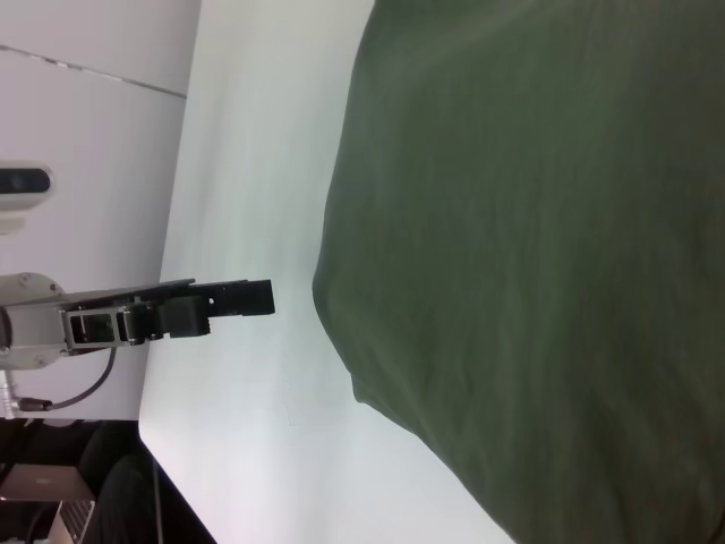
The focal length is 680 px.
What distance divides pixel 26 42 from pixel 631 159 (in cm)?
75.0

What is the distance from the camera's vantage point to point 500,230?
29.4 cm

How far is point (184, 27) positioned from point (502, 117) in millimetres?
669

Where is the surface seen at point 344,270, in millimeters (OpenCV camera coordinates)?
(-14, -2, 388)

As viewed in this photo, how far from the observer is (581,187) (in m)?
0.261

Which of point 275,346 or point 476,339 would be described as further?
point 275,346

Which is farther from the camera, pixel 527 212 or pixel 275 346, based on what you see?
pixel 275 346

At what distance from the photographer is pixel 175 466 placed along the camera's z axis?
66.3 centimetres

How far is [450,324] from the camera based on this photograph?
313 mm

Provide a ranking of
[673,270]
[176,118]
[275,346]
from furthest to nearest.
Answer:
1. [176,118]
2. [275,346]
3. [673,270]

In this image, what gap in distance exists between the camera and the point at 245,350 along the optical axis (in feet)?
1.808

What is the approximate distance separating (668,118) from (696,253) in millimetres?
49

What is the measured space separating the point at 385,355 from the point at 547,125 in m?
0.139

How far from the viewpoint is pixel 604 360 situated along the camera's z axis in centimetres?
24.3

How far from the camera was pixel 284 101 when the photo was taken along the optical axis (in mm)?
551

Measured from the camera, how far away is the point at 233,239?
609 mm

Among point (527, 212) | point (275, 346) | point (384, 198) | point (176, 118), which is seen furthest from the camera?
point (176, 118)

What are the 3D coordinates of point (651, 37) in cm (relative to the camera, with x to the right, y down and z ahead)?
(10.0, -8.3, 24.5)

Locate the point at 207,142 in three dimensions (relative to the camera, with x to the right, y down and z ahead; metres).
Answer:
(-0.168, -0.138, 0.718)

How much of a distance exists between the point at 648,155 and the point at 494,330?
0.308 ft

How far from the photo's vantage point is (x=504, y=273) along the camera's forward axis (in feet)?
0.949

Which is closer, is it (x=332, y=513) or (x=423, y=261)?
(x=423, y=261)

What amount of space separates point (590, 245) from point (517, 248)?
0.037 metres
